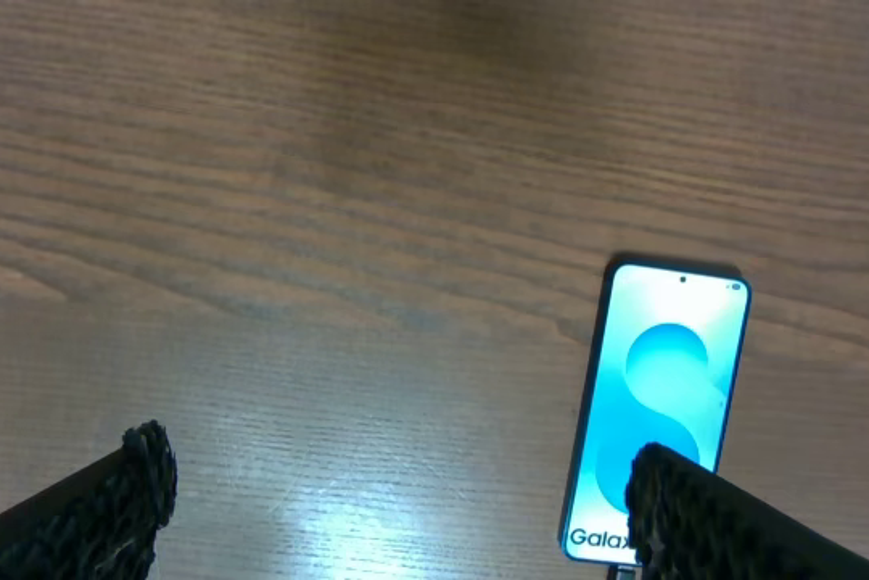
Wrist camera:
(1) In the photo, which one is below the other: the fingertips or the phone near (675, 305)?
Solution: the fingertips
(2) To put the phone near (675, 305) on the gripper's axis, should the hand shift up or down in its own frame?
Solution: down
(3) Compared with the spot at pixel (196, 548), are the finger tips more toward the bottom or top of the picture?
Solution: top
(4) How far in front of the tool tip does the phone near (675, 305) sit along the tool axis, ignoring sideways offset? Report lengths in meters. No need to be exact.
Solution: 0.16
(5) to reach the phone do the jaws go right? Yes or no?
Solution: yes
